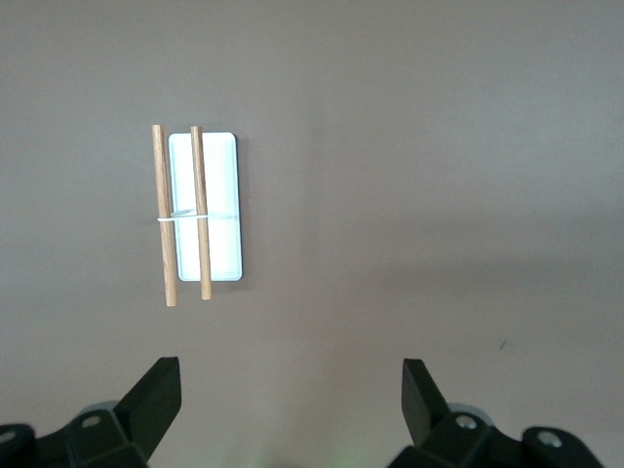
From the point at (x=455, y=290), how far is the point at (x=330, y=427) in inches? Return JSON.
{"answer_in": 12.9}

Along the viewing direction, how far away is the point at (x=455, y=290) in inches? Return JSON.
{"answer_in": 24.6}

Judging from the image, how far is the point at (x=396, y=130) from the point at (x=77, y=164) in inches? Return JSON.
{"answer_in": 20.4}

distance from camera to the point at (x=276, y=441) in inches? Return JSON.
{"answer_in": 26.6}

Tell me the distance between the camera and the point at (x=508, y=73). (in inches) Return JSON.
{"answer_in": 22.6}

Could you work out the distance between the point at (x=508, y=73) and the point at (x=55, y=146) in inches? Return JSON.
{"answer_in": 28.6}

